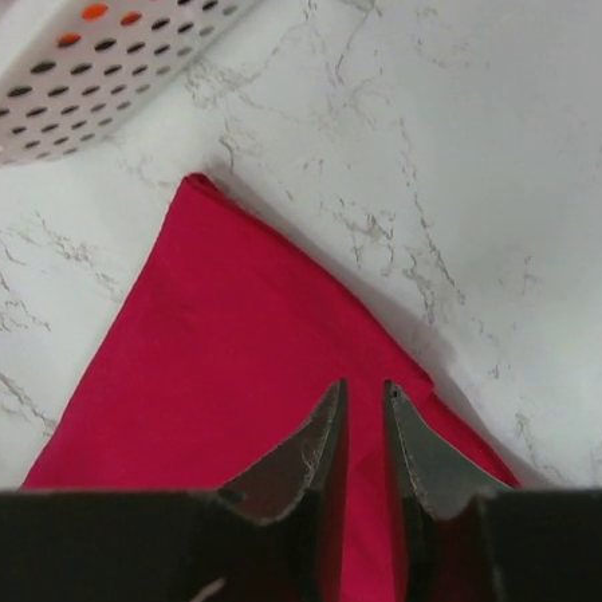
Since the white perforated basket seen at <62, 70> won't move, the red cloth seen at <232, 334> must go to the left in the image to meet it.
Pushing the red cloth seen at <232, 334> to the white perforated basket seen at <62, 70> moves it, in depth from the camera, closer
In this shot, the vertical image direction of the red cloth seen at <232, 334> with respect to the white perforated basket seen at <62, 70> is down.
